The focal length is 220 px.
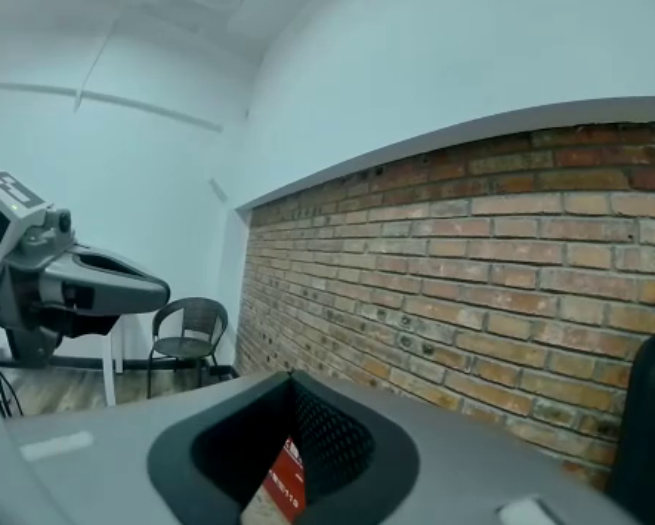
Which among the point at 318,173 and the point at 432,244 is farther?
the point at 318,173

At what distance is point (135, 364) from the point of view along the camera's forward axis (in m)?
1.278

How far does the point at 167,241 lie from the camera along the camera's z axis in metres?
1.405

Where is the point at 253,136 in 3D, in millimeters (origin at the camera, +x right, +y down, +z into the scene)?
(-551, -984, 1533)

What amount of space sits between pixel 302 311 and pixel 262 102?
63.76 inches

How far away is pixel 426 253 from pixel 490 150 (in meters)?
0.351

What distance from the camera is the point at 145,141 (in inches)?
48.33

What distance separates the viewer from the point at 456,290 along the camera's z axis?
58.4 cm

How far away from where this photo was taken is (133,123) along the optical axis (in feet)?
3.756

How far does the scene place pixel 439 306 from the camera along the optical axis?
61.1 cm

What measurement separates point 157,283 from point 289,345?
105.8 centimetres

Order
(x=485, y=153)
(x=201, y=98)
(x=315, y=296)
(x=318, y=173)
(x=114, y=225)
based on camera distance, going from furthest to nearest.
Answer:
(x=201, y=98)
(x=114, y=225)
(x=315, y=296)
(x=318, y=173)
(x=485, y=153)

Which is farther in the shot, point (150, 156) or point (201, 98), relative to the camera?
point (201, 98)

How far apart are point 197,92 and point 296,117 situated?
121.4 centimetres

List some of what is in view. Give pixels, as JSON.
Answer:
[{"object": "box", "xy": [286, 475]}]

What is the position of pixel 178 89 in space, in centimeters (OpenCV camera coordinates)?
(-119.0, -146.6, 132.1)

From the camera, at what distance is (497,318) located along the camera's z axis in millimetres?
493

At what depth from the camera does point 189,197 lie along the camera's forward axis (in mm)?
1495
